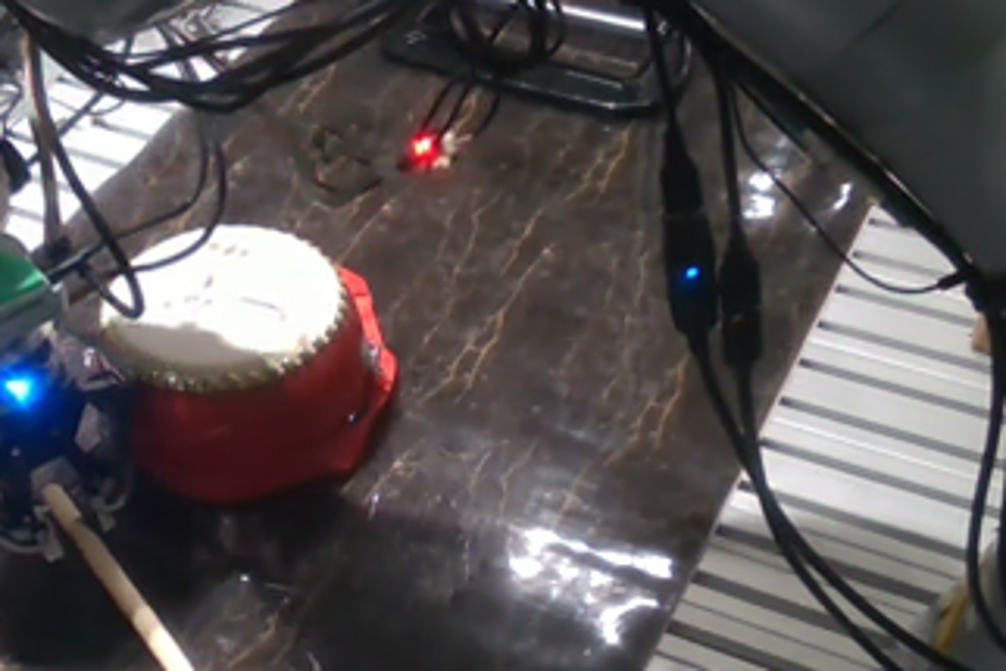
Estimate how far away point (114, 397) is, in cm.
90.5
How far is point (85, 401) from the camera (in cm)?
90.4
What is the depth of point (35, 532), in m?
0.928
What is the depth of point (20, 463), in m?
0.882
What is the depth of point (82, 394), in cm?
89.6
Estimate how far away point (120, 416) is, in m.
0.915
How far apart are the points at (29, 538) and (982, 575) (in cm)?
58.1
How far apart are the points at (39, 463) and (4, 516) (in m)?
0.043
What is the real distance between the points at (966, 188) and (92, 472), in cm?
59.3
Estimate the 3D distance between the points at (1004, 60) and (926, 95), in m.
0.028
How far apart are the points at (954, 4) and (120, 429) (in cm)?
59.3
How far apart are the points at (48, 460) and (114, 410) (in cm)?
5.1
